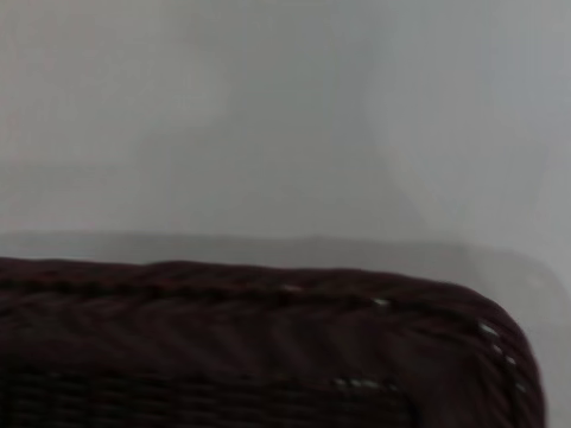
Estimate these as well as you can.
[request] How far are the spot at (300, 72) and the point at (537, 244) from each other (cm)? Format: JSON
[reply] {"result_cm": 12.2}
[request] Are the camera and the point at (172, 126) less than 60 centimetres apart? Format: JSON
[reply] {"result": true}
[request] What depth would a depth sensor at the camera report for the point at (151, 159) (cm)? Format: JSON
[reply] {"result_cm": 31.1}
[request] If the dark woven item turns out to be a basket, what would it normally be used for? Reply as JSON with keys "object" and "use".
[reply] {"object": "basket", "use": "holding or storing items"}
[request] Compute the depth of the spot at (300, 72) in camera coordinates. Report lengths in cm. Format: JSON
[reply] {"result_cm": 30.9}
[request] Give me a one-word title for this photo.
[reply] Wicker
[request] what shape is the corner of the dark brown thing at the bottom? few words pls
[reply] rounded, curving downward
